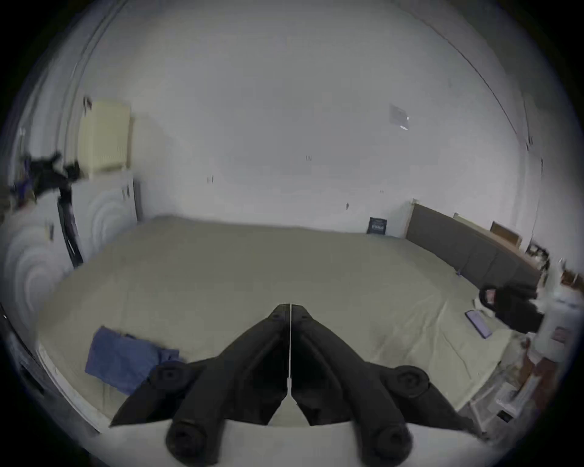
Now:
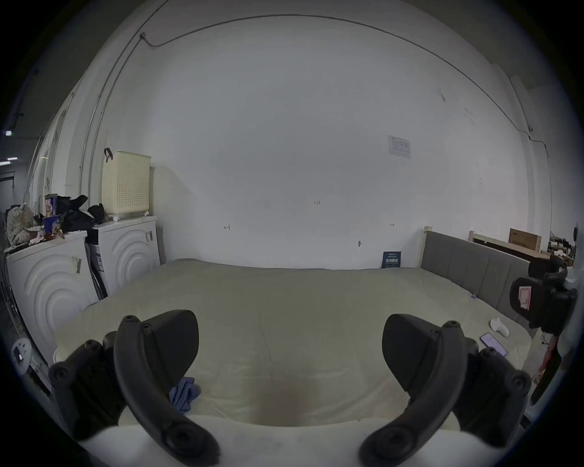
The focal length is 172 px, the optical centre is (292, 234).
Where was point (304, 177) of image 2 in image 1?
[297, 131]
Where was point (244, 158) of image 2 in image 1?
[234, 107]
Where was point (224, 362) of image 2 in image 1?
[209, 325]
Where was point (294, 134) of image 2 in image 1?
[291, 87]
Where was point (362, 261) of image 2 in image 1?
[349, 224]
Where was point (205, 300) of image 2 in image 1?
[185, 256]
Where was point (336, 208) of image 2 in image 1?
[328, 167]
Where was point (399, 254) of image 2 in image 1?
[385, 222]
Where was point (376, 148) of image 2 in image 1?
[375, 114]
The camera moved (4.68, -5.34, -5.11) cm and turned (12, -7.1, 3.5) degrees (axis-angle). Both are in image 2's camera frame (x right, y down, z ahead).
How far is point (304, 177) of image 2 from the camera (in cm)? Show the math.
Match in image 1: (297, 131)
Lens distortion: too large to triangulate
Depth by eye ≈ 113.6 cm
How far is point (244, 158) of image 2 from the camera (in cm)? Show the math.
Match in image 1: (234, 107)
Lens distortion: too large to triangulate
Depth by eye ≈ 111.4 cm
